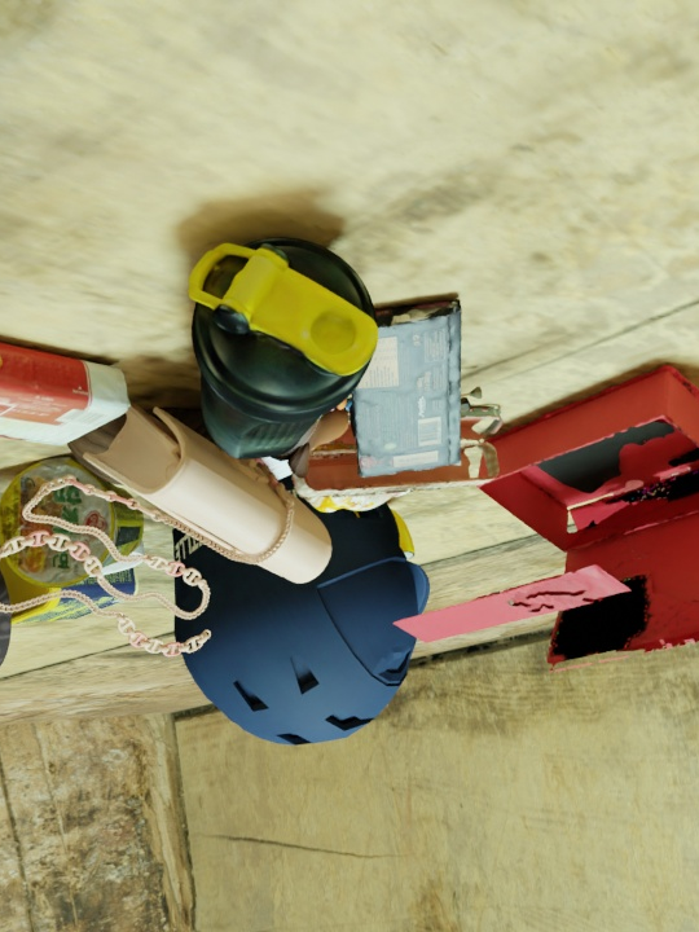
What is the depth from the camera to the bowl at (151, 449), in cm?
90.0
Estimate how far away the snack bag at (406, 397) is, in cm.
78.9
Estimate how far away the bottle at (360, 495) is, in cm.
100.3
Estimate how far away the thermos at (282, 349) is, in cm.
68.1
